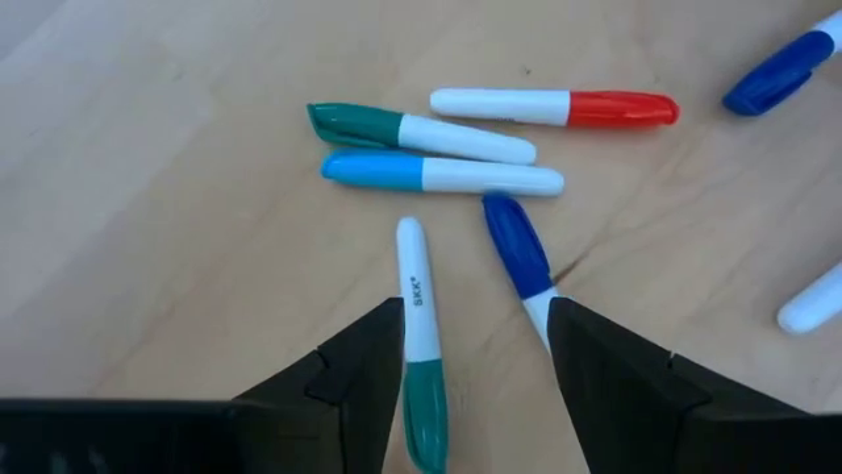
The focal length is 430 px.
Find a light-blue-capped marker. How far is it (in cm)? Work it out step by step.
Location: (358, 166)
Opposite edges: (323, 162), (563, 188)
Span in the image = √((563 - 323)² + (188 - 162)²) = 241 px
True span ≈ 8.8 cm
Depth = focal length · true span / span in the image = 430 · 8.8 / 241 = 15.7 cm
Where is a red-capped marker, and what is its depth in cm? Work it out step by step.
Location: (615, 109)
Opposite edges: (430, 105), (677, 110)
Span in the image = √((677 - 430)² + (110 - 105)²) = 247 px
True span ≈ 9.0 cm
Depth = focal length · true span / span in the image = 430 · 9.0 / 247 = 15.7 cm
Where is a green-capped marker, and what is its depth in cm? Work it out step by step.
Location: (349, 124)
Opposite edges: (310, 120), (532, 145)
Span in the image = √((532 - 310)² + (145 - 120)²) = 223 px
True span ≈ 8.4 cm
Depth = focal length · true span / span in the image = 430 · 8.4 / 223 = 16.2 cm
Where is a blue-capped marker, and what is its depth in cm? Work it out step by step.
Location: (782, 73)
Opposite edges: (778, 52), (802, 83)
Span in the image = √((802 - 778)² + (83 - 52)²) = 39 px
True span ≈ 1.4 cm
Depth = focal length · true span / span in the image = 430 · 1.4 / 39 = 15.4 cm
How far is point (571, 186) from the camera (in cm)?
16.0
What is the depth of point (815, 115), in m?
0.16
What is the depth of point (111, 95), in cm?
17.8
